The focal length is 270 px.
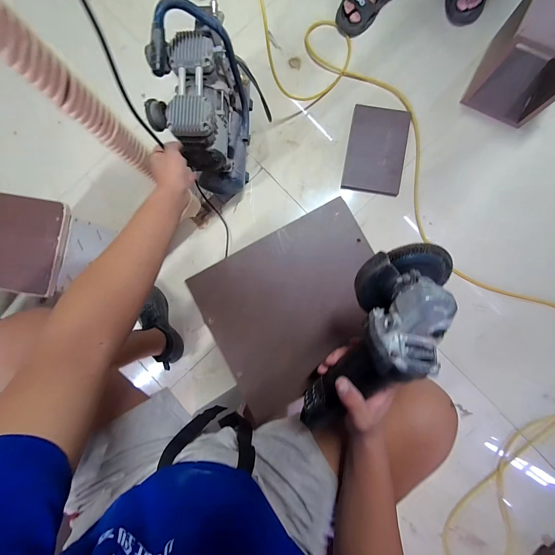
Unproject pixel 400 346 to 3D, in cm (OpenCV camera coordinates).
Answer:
(11.9, 6.7, 26.1)

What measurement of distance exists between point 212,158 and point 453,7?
1096 mm

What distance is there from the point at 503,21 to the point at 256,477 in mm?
1570

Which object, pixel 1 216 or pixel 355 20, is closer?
pixel 1 216

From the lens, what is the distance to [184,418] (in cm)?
60.1

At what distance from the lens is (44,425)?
243 mm

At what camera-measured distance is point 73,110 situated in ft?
1.262

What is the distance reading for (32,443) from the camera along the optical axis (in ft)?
0.692

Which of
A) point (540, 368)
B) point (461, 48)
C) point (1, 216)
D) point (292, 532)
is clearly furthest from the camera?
point (461, 48)

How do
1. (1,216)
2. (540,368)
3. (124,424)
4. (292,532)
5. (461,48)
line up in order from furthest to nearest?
1. (461,48)
2. (540,368)
3. (1,216)
4. (124,424)
5. (292,532)

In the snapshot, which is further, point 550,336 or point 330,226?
point 550,336

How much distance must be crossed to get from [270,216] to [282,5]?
79.8 cm

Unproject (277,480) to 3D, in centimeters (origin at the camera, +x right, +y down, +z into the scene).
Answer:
(0.0, 34.0, 45.1)

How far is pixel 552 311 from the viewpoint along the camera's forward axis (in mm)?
916

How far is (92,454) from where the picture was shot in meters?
0.434

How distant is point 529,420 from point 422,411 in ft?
2.824

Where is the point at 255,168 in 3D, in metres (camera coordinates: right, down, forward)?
(-0.081, -0.398, 0.982)

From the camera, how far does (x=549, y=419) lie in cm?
90.1

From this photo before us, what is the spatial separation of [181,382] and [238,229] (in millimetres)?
572

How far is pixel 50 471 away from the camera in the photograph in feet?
0.676

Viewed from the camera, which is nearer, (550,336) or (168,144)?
(168,144)

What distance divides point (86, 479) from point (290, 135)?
1046mm

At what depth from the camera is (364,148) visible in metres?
0.969
